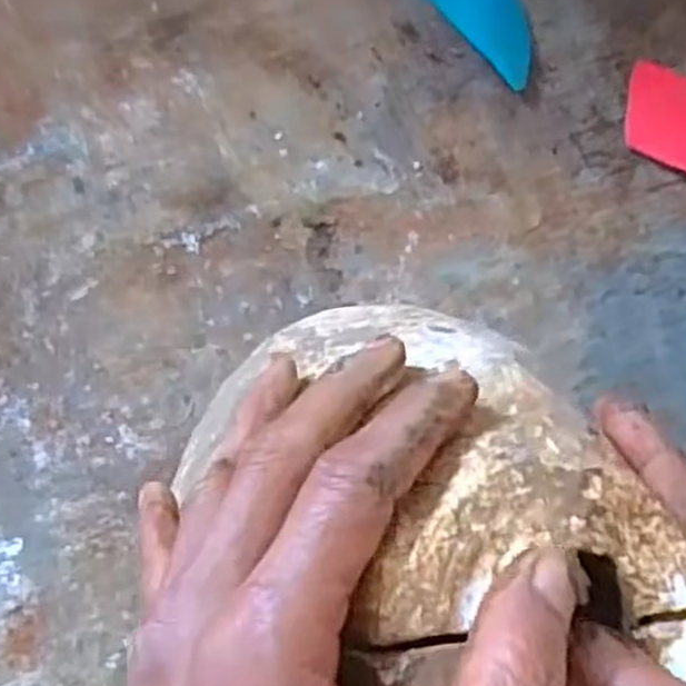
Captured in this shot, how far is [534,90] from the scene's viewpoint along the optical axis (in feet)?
1.471

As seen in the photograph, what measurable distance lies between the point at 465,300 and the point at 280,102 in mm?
139

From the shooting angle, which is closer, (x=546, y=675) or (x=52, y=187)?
(x=546, y=675)

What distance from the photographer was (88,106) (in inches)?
16.39

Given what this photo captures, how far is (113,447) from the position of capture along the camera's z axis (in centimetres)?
41.9

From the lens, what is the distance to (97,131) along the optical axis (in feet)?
1.371

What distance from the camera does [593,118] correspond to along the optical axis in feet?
1.489

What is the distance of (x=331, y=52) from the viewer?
1.432 feet

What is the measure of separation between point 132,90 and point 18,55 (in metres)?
0.057

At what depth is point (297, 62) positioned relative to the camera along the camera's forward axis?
0.434 metres

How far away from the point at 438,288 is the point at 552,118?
109 mm

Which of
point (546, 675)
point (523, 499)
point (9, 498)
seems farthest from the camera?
point (9, 498)

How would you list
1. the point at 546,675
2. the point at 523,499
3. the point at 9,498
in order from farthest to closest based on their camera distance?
1. the point at 9,498
2. the point at 523,499
3. the point at 546,675

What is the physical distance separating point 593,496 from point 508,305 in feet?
0.767

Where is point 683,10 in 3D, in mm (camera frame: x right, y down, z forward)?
(186, -182, 465)

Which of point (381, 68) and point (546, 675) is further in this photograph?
point (381, 68)

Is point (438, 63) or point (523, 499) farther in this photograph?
point (438, 63)

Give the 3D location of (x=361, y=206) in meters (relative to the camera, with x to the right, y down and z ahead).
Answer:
(0.010, -0.070, 0.438)

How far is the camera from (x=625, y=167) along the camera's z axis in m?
0.458

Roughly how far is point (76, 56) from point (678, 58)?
0.316 meters

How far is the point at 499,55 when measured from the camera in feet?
1.456

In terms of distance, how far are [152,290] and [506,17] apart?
232 mm

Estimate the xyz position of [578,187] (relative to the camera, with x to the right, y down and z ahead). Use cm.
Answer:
(12.5, -8.3, 45.4)
